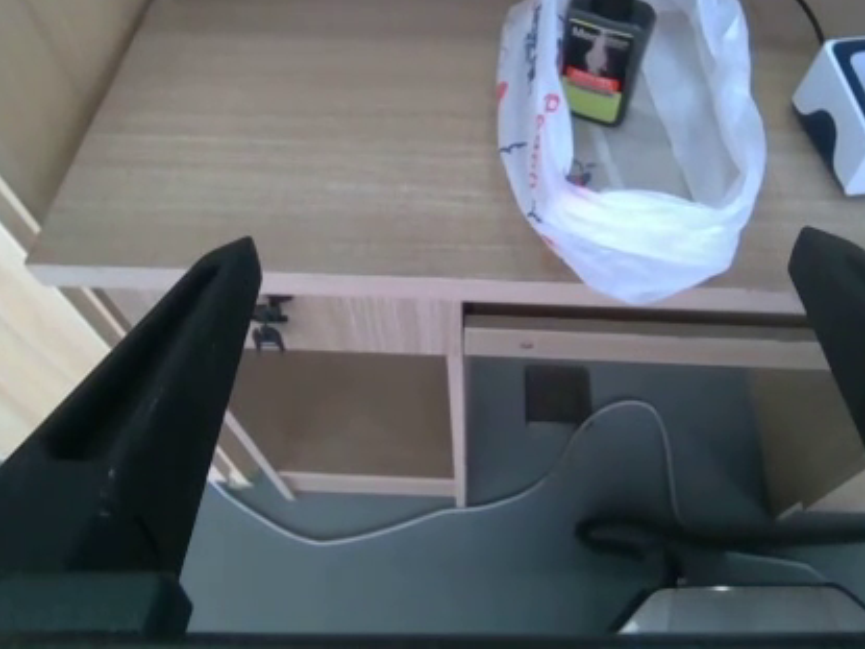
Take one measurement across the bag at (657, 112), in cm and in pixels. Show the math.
Physical size ≈ 18.3 cm
Opposite edges: (499, 139), (752, 97)
Size in the image = √((752 − 499)² + (139 − 97)²) = 256 px
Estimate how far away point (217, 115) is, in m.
0.564
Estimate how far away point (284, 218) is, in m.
0.502
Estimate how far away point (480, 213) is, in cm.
50.4
